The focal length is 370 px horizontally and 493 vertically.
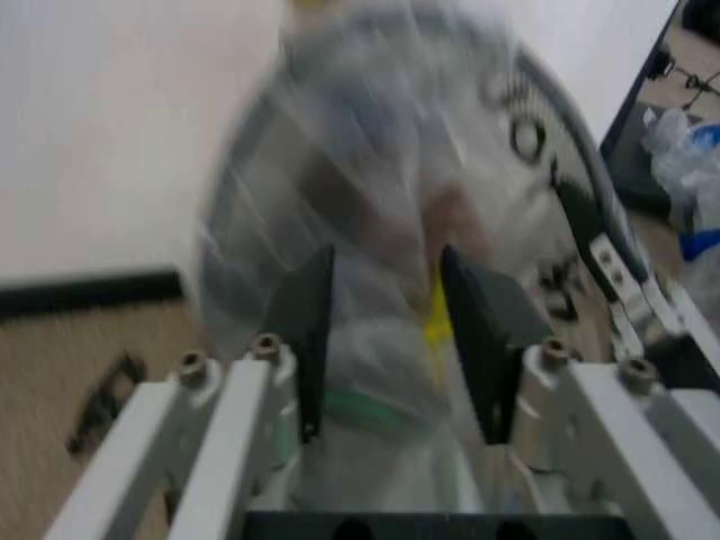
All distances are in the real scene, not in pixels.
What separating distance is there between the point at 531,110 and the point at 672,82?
6.656 feet

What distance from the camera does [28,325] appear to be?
485 mm

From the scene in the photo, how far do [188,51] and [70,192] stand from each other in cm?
19.4

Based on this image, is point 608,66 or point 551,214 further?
point 608,66

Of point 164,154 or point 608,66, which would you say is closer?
point 164,154

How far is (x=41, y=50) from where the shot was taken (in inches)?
13.44

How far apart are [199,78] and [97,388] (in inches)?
12.41

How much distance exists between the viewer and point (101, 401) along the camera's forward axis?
1.467ft

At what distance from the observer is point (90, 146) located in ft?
1.31

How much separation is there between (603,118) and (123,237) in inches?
30.13

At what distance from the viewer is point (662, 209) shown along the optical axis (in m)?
0.92

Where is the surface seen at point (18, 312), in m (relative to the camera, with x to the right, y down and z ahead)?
(-0.452, 0.036, 0.479)

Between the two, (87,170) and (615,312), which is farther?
(87,170)

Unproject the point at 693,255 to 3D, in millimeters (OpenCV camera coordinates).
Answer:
(717, -33, 783)

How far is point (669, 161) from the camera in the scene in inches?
34.94

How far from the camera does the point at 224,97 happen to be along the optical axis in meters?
0.41

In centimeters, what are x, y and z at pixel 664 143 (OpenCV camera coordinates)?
(78.4, -25.6, 93.6)

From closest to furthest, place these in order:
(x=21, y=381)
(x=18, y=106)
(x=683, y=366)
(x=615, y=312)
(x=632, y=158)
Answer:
(x=683, y=366)
(x=615, y=312)
(x=18, y=106)
(x=21, y=381)
(x=632, y=158)

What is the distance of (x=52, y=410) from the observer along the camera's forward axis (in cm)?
43.5

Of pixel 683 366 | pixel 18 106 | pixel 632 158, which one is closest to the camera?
pixel 683 366

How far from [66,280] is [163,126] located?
222mm

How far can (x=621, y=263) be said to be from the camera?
20.1cm

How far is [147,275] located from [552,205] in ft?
1.67
